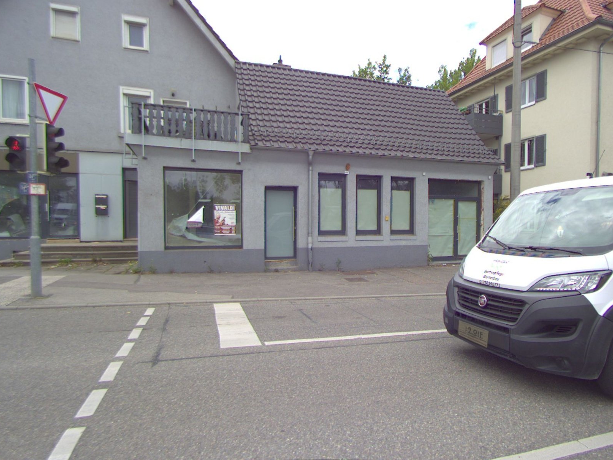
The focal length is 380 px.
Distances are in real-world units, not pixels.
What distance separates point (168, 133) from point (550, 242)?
9264 mm

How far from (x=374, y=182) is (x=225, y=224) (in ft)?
16.4

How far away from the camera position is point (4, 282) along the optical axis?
8.00 metres

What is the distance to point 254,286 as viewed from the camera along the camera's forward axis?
8467 mm

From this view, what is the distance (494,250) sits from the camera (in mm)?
4165

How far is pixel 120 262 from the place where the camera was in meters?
10.7

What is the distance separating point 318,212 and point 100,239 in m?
7.31

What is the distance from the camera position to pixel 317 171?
1180cm

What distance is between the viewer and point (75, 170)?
13.4 m

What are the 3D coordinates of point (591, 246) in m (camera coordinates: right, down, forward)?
(2.64, 0.15, 3.34)

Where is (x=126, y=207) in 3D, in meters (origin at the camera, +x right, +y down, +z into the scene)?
(-6.61, -0.80, 14.36)

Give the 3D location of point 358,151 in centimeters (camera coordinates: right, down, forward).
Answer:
(165, -234, 1175)

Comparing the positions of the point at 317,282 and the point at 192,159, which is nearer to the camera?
the point at 317,282

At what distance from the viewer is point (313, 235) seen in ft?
38.1

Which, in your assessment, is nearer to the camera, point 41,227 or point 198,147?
point 198,147

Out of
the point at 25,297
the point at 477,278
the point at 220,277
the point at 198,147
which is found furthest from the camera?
the point at 198,147

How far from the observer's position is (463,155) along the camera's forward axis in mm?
12816

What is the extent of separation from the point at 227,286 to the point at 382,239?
583 centimetres

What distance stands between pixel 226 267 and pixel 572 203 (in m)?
8.45

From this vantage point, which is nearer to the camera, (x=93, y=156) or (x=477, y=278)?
(x=477, y=278)

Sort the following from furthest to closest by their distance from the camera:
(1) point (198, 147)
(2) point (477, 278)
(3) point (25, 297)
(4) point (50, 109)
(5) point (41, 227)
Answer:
(5) point (41, 227) > (1) point (198, 147) > (4) point (50, 109) > (3) point (25, 297) > (2) point (477, 278)

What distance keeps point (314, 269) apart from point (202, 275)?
3.22 metres

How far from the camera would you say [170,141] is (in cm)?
1017
